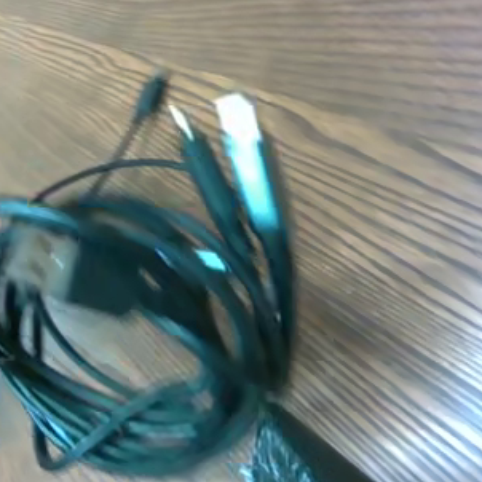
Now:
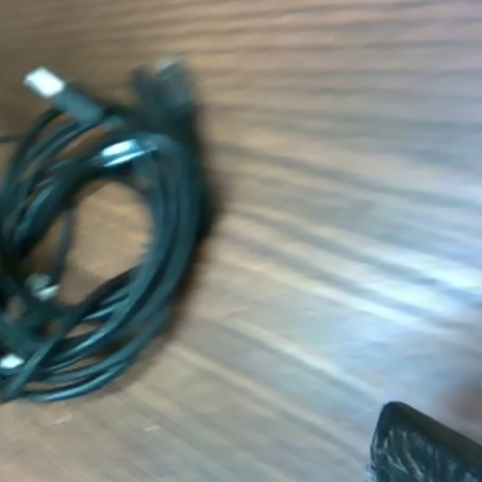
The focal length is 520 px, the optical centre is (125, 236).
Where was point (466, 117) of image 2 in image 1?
out of view
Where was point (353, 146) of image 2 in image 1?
out of view
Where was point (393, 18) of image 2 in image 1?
out of view
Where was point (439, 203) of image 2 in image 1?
out of view
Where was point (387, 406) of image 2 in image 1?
on the gripper
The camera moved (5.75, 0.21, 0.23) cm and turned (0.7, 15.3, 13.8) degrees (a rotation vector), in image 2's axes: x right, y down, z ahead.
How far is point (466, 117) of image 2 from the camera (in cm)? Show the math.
Same point in image 1: out of view, so can't triangulate
Depth ≈ 14.9 cm
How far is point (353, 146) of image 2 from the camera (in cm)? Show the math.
Same point in image 1: out of view, so can't triangulate
Depth ≈ 16.6 cm
